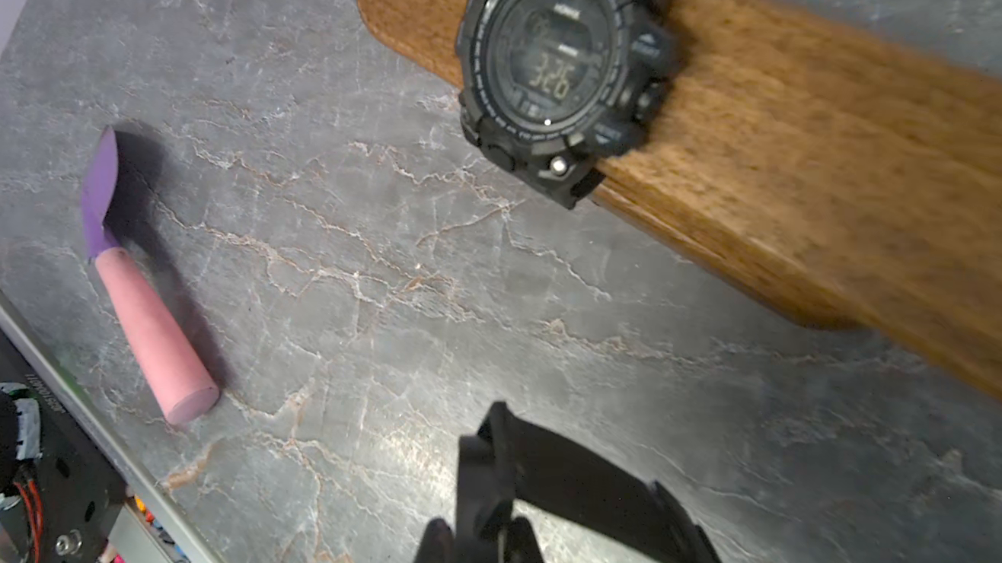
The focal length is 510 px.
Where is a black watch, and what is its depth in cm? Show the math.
Position in the image: (565, 43)
Edges: (464, 16), (666, 86)
Apparent span = √((666 − 464)² + (86 − 16)²) = 214 px
Real span ≈ 5.1 cm
Distance from the camera = focal length × real span ÷ apparent span = 510 × 5.1 ÷ 214 = 12.2 cm
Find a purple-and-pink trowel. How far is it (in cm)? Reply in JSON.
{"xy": [179, 380], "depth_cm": 25.2}
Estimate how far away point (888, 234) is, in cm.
10.3
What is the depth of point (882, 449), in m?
0.161
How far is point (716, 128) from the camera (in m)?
0.117
